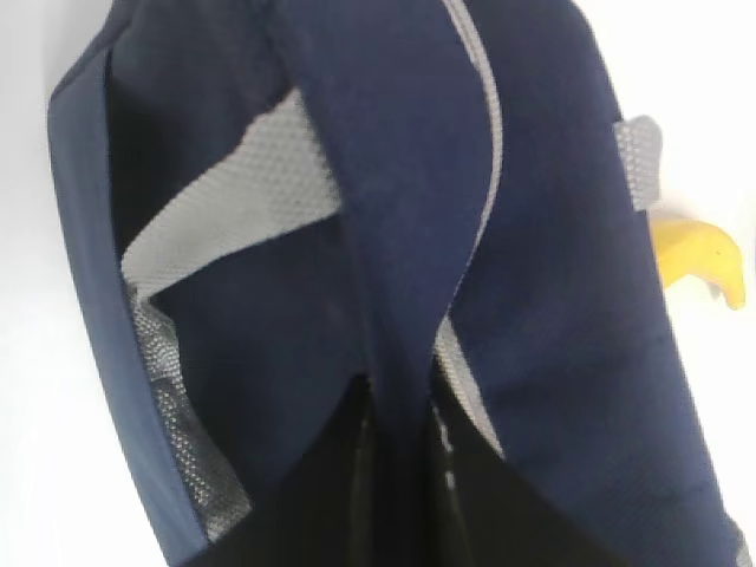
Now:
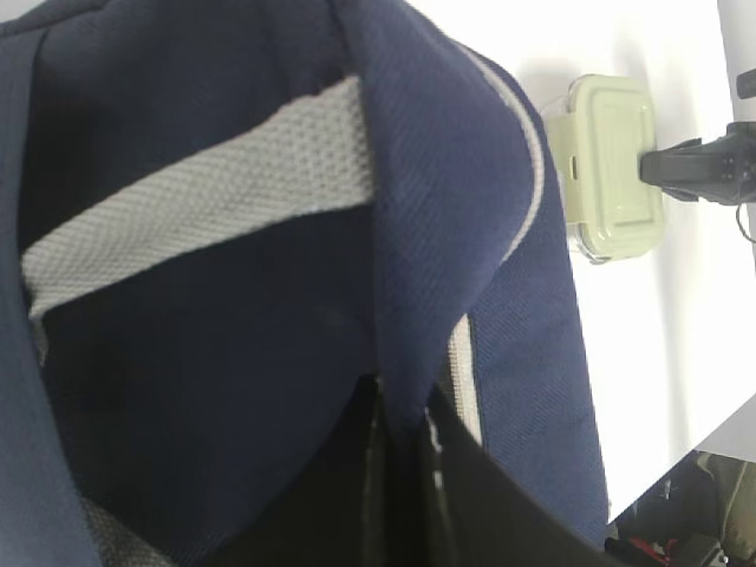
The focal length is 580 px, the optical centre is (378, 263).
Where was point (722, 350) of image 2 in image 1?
out of view
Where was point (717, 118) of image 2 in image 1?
out of view
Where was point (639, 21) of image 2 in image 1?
out of view
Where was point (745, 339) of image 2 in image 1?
out of view
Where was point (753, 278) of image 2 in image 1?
out of view
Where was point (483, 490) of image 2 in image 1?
on the gripper
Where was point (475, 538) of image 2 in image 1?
on the gripper
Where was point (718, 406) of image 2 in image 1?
out of view
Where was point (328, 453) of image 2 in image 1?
on the gripper
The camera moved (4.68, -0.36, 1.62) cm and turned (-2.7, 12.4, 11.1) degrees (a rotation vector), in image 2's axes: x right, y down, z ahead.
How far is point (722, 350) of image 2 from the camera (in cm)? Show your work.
Same point in image 1: out of view, so can't triangulate
Estimated depth ≈ 62.9 cm
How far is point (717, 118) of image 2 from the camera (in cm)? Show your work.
Same point in image 1: out of view, so can't triangulate
Estimated depth ≈ 62.9 cm
